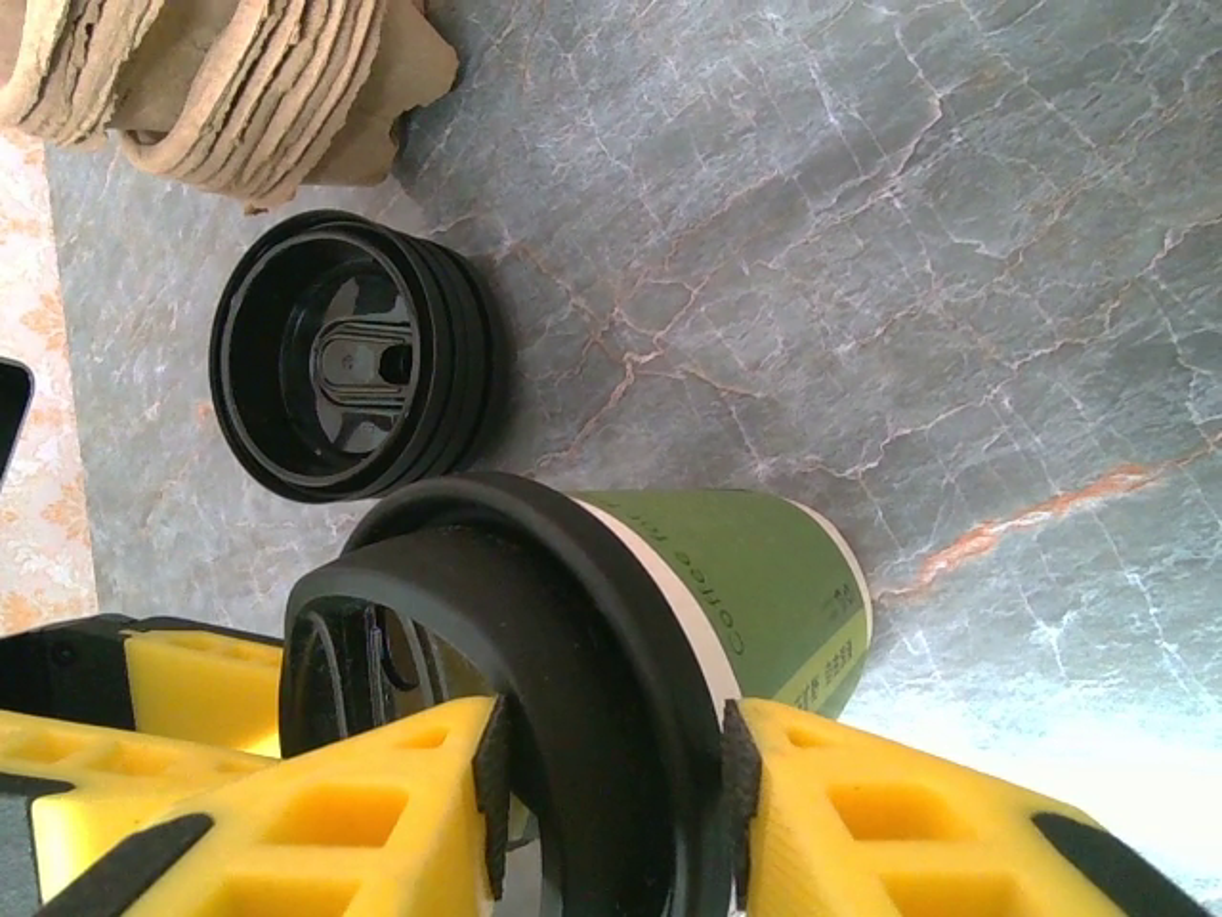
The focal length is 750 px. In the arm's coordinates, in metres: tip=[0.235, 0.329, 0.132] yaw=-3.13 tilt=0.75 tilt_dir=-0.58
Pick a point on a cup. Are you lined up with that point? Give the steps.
Cup: at (764, 574)
Going straight down, the gripper lands at: (621, 733)
Gap right in the image: about -0.008 m (measured parallel to the ground, though from here the point appears right of the landing spot)
Gap up in the image: about 0.009 m
Image right, in the arm's axes = (cos(yaw), sin(yaw)) = (cos(-3.13), sin(-3.13)) = (-1.000, -0.012)
Image up, in the arm's axes = (-sin(yaw), cos(yaw)) = (0.012, -1.000)
Move = gap right * image right + gap up * image up = -0.008 * (-1.000, -0.012) + 0.009 * (0.012, -1.000) = (0.008, -0.009) m
New position = tip + move = (0.235, 0.329) + (0.008, -0.009) = (0.243, 0.320) m
Length of the move = sqrt(0.008^2 + (-0.009)^2) = 0.012 m
Lined up (within 0.02 m)? 0.012 < 0.02, so yes
